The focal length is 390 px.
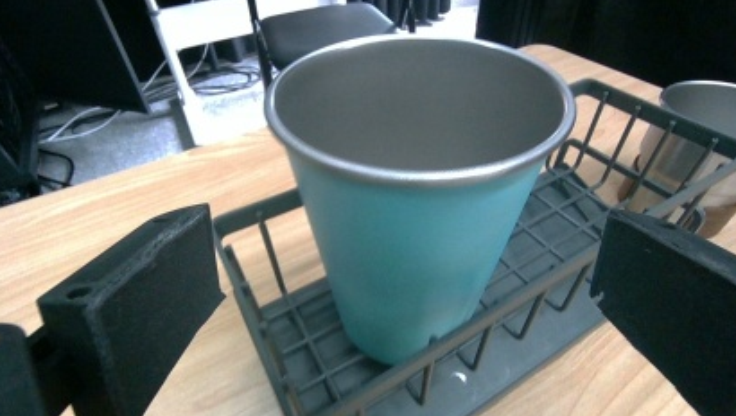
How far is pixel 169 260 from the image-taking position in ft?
0.231

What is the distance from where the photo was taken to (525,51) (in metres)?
0.524

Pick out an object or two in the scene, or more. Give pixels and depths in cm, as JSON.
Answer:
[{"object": "teal cup", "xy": [419, 216], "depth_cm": 9.1}, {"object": "basket", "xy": [560, 226], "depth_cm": 23.8}]

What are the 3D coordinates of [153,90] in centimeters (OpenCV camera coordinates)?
(-99.5, -54.6, 179.9)

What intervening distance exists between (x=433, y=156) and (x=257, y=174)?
22.1 cm

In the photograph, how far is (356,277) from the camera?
0.122m

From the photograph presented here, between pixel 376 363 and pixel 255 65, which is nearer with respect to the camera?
pixel 376 363

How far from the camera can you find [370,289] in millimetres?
123

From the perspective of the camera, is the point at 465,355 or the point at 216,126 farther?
the point at 216,126

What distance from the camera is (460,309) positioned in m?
0.136

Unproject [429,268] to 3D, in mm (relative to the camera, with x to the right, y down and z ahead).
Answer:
(17, 17, 108)

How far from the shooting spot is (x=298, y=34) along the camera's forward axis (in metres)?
1.053

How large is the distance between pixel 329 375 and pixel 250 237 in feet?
0.487

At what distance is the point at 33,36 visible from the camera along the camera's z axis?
138.0 cm

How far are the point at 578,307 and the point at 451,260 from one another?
15.0 centimetres

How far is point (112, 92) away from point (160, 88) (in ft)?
1.319

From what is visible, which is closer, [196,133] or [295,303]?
[295,303]

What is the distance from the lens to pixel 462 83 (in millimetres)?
142
